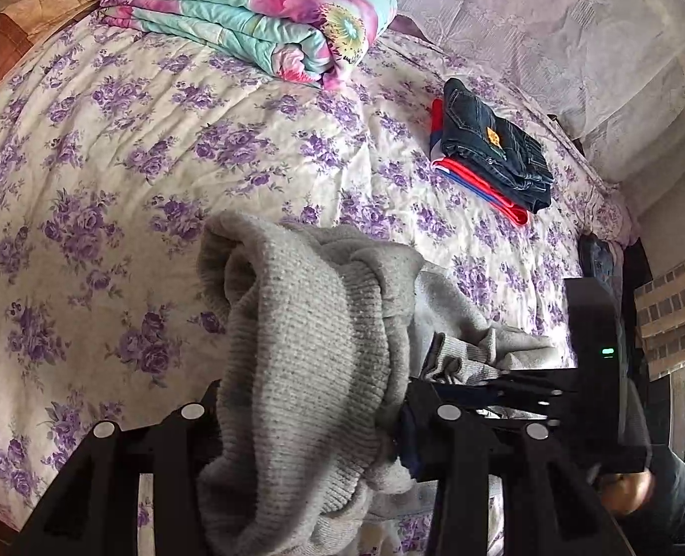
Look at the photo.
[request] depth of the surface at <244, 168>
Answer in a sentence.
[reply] Relative to the camera, the surface at <244, 168> sits at a depth of 9.9 inches.
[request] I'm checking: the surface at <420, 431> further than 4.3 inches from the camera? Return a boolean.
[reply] False
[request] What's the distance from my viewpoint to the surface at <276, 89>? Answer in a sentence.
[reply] Seen from the camera, the surface at <276, 89> lies at a depth of 12.4 inches.
